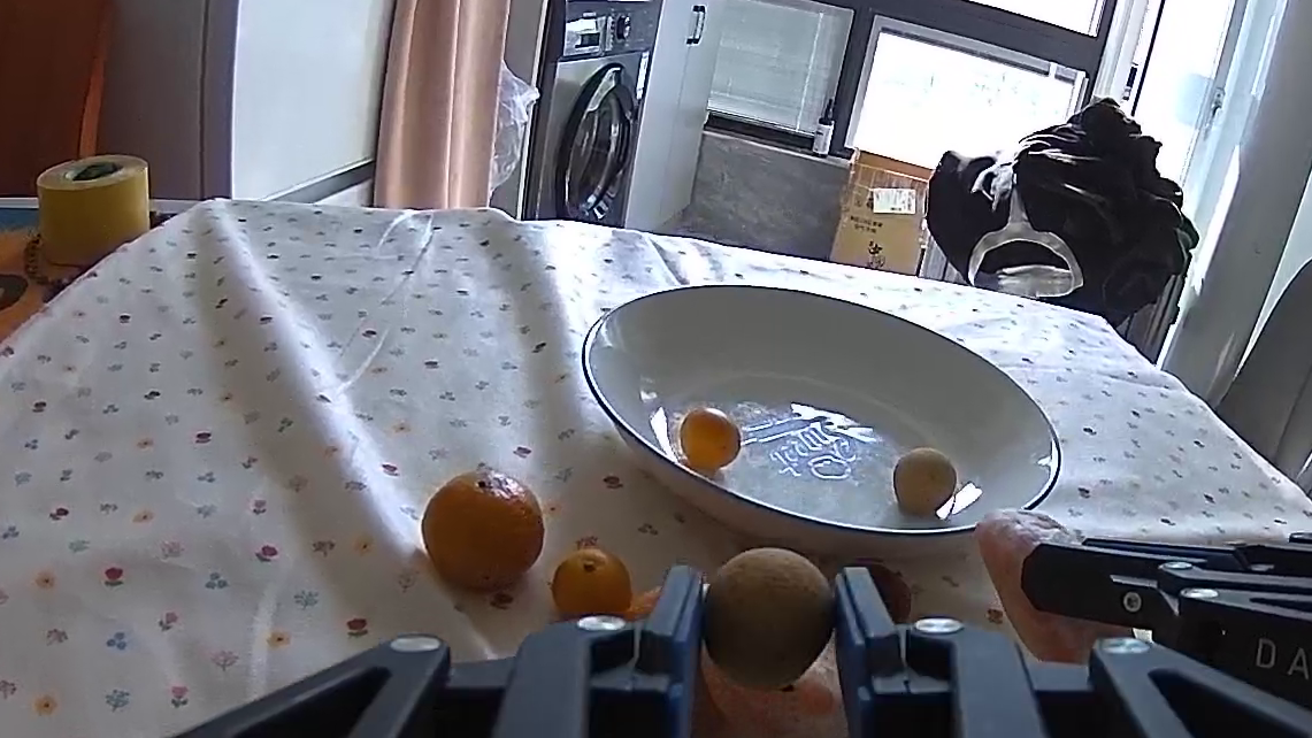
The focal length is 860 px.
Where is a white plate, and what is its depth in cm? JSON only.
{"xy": [666, 332], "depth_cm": 40.0}
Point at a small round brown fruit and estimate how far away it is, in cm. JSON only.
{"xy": [766, 616], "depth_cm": 13.1}
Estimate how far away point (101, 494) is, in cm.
23.9
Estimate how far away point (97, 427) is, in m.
0.27
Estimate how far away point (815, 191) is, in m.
2.85
